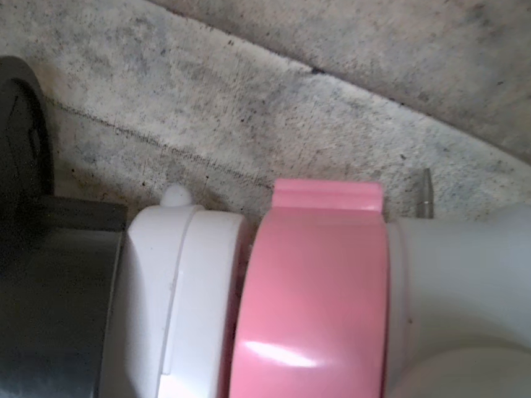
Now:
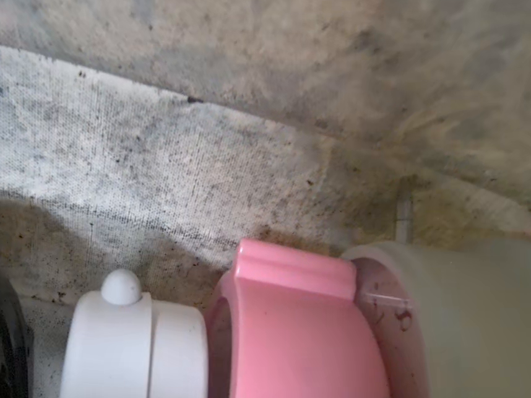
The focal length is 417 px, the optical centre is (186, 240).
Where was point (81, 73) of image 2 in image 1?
[230, 42]
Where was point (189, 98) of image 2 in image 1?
[313, 69]
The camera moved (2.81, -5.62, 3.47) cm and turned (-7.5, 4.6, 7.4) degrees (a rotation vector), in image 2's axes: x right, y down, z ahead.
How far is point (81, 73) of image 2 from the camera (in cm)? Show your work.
Same point in image 1: (230, 42)
Lens distortion: small, but non-square pixels can throw off triangulation
Depth ≈ 13.2 cm
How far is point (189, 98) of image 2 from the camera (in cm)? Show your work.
Same point in image 1: (313, 69)
Lens distortion: small, but non-square pixels can throw off triangulation
Depth ≈ 13.7 cm
